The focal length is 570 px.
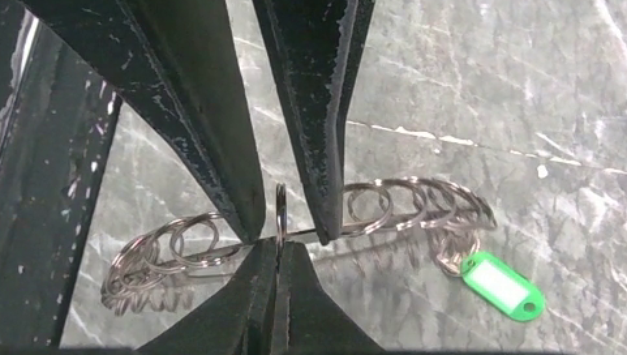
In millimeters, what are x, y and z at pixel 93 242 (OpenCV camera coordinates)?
(-131, 38, 333)

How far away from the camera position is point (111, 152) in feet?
1.12

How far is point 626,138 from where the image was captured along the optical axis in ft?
1.09

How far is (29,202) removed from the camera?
13.23 inches

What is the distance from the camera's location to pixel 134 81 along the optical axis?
0.333ft

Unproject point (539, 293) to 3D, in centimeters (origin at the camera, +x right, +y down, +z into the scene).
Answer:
(12.3, 6.3, 31.0)

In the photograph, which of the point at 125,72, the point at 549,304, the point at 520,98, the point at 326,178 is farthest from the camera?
the point at 520,98

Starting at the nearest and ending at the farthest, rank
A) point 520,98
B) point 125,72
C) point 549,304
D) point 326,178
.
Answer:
1. point 125,72
2. point 326,178
3. point 549,304
4. point 520,98

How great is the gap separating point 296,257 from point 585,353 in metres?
0.25

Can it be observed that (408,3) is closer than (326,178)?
No

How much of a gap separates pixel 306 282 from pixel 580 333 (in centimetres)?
26.0

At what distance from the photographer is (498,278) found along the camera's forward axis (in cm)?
31.3

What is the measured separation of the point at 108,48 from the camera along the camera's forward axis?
0.10 meters

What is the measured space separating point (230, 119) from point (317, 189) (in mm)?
26

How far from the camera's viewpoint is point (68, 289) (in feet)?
1.08

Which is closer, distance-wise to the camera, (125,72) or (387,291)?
(125,72)

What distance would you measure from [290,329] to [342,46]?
47 millimetres

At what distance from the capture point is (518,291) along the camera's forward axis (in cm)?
31.2

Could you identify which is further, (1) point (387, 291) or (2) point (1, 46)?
(2) point (1, 46)

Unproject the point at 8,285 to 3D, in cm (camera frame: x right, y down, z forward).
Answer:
(-18.0, 6.4, 32.8)

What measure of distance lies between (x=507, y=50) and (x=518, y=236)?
0.370 ft

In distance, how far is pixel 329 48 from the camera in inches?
3.72

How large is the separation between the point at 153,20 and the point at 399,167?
0.25 m
